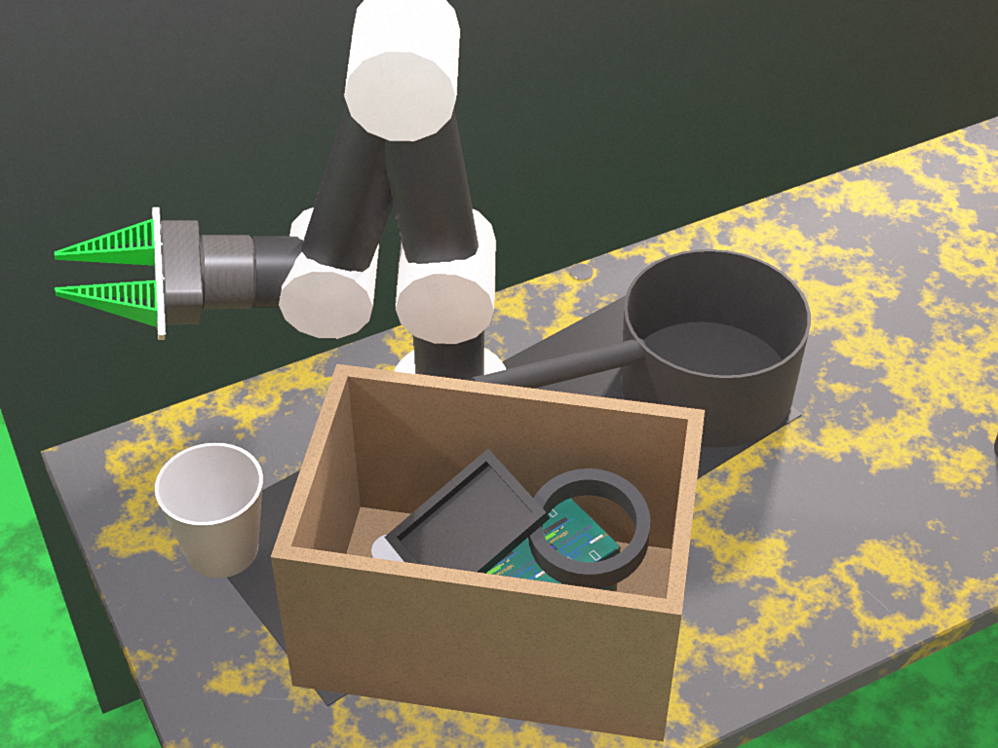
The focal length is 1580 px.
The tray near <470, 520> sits 1.26 m from the camera.
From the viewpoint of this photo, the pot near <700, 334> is 1.55 m away.
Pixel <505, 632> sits 1.17 m from the camera.
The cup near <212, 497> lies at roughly 1.37 m from the camera.
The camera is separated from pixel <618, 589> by 1.34 m.
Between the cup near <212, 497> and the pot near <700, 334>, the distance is 0.50 m.
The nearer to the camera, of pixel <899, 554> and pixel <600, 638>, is pixel <600, 638>.
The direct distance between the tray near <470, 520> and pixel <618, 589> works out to 0.16 m.
